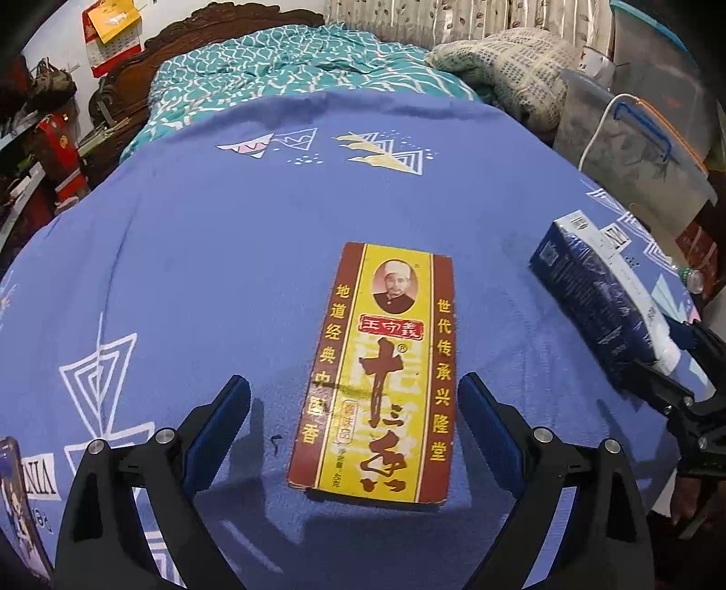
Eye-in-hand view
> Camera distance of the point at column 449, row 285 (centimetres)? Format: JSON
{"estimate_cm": 13.4}
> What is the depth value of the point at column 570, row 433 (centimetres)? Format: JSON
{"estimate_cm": 11.1}
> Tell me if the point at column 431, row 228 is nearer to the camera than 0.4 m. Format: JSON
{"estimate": true}
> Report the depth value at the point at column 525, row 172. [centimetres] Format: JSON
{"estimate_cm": 27.8}
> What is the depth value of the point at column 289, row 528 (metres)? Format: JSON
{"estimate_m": 0.091}
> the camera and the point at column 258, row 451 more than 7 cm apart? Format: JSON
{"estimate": true}
